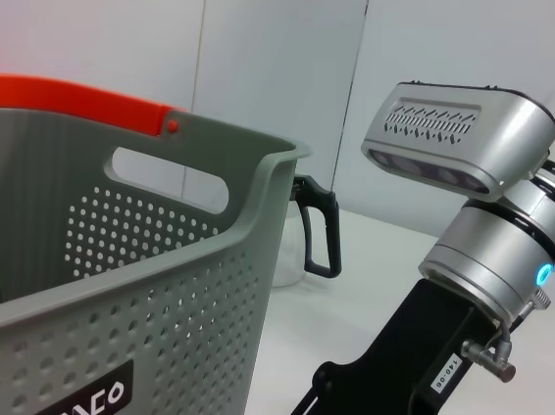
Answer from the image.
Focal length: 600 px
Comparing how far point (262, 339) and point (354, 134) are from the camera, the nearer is point (262, 339).
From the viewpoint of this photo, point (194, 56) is 0.635 m away.
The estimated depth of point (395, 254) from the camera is 0.803 m.
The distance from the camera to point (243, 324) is 0.332 m.
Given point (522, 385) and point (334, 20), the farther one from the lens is point (334, 20).
